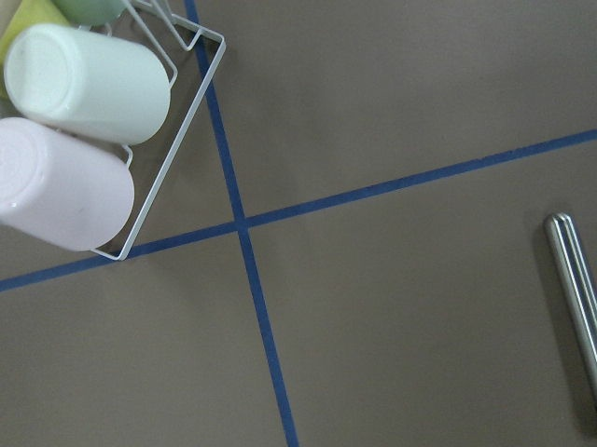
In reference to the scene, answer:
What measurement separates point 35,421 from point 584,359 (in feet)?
1.601

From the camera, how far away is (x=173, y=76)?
1.340 ft

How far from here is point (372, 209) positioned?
0.403 meters

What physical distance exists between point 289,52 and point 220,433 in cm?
35.6

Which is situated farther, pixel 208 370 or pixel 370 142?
pixel 370 142

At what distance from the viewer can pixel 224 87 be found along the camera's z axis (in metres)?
0.413

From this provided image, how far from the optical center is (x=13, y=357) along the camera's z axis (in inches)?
15.02

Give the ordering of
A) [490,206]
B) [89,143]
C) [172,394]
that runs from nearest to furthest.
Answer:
[89,143] → [172,394] → [490,206]

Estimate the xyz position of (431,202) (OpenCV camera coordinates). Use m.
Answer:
(0.124, -0.022, 0.405)

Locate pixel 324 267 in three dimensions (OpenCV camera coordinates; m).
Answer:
(0.023, 0.038, 0.397)

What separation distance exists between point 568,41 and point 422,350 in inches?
13.18

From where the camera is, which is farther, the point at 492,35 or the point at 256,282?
the point at 492,35

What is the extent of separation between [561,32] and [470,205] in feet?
0.655

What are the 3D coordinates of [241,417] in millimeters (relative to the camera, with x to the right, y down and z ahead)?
(-51, 168, 380)

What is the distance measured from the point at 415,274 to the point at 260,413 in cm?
18.6

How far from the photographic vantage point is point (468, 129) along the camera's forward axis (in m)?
0.413

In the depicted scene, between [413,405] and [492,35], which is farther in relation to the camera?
[492,35]

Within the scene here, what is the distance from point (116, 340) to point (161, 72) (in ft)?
0.766

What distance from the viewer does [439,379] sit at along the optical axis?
38.7 cm

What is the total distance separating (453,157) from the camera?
410 millimetres

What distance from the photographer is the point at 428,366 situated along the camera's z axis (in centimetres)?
38.8

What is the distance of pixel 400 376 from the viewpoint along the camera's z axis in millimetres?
387

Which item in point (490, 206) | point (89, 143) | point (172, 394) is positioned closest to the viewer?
point (89, 143)
